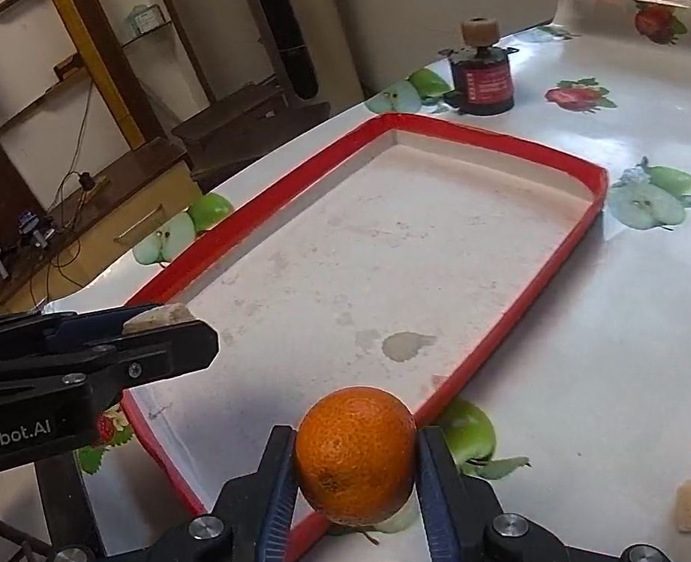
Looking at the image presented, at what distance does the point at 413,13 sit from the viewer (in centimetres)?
168.3

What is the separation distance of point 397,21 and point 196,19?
903 millimetres

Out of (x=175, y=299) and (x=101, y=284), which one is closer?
(x=175, y=299)

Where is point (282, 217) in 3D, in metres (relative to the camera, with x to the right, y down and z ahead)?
(-0.048, -0.049, 0.349)

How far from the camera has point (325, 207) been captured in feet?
1.159

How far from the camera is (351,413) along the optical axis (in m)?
0.109

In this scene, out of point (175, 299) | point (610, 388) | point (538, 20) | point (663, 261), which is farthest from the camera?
point (538, 20)

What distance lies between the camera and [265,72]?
83.56 inches

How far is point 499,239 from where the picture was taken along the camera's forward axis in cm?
27.6

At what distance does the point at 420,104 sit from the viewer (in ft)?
1.434

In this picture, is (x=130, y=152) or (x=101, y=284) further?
(x=130, y=152)

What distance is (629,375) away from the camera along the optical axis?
190mm

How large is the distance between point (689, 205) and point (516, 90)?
0.773 ft

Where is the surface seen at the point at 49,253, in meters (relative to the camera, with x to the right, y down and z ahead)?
(-1.123, -0.126, 1.499)

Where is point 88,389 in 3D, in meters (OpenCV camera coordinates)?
(-0.070, 0.028, 0.110)

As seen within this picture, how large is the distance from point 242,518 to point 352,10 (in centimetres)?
226.6

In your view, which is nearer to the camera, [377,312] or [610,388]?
[610,388]

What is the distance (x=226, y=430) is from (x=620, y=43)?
2.052 ft

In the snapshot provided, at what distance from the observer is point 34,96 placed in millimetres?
1537

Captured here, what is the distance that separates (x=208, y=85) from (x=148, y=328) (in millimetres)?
2032

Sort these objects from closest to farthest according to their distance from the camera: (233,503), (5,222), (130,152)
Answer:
1. (233,503)
2. (5,222)
3. (130,152)

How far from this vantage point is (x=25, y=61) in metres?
1.434

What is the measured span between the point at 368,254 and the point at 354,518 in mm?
209
